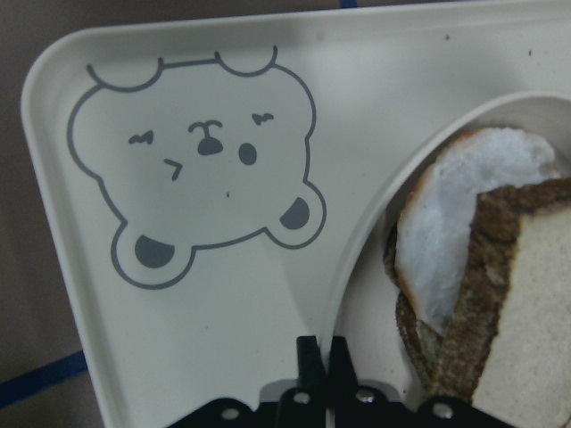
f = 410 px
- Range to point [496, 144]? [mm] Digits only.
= 162
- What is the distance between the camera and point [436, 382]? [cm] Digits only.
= 16.1
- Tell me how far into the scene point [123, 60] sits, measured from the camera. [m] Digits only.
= 0.181
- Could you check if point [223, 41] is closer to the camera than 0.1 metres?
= no
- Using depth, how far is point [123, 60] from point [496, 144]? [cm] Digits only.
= 16.0
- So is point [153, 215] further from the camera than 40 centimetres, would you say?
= no
